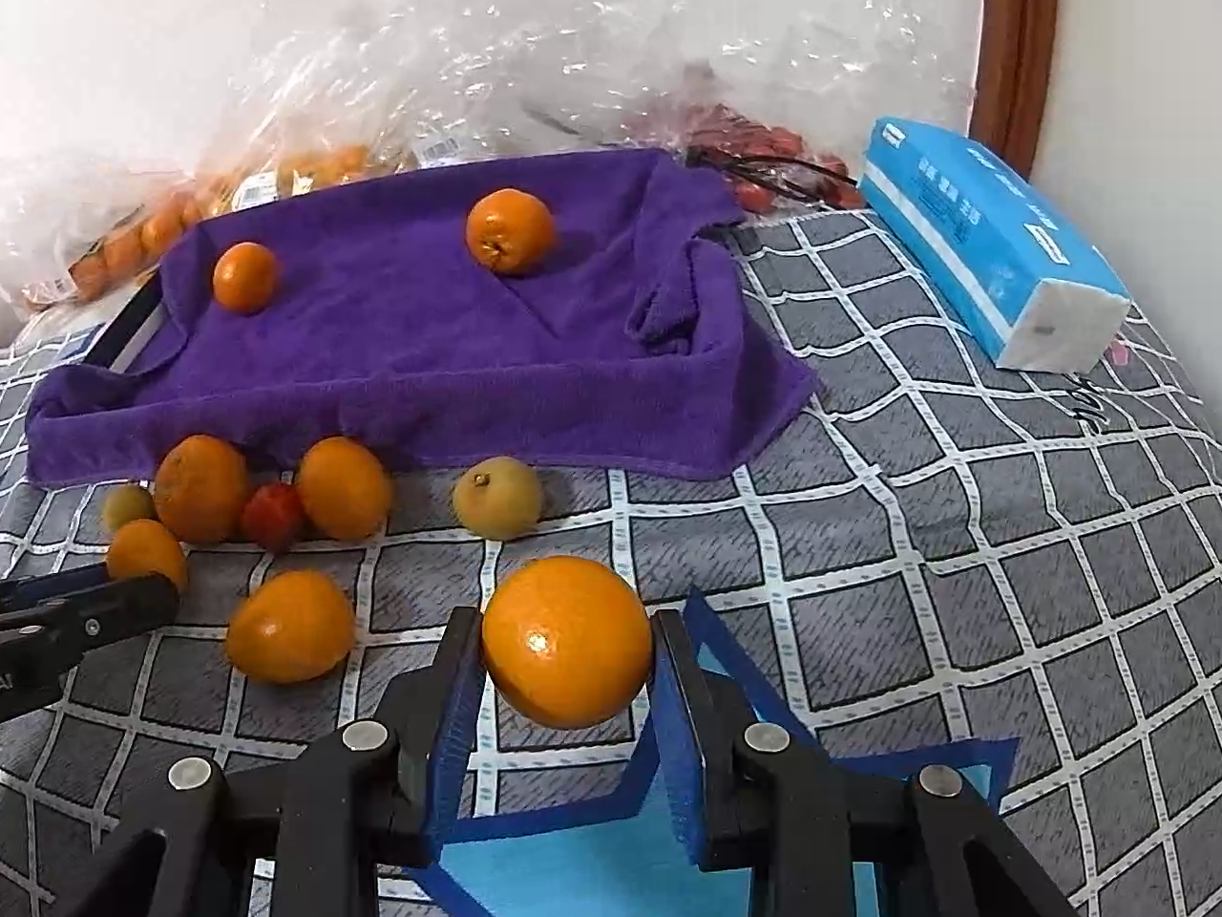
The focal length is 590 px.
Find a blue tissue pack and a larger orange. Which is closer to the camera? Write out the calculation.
Blue tissue pack: pixel (1023, 281), depth: about 17.8 cm
Larger orange: pixel (562, 629), depth: about 10.0 cm
Comparison: 10.0 < 17.8
Answer: larger orange
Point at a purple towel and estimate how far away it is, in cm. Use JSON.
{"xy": [472, 380], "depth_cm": 18.5}
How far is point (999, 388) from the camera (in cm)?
20.3
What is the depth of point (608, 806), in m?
0.129
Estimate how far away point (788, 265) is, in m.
0.272
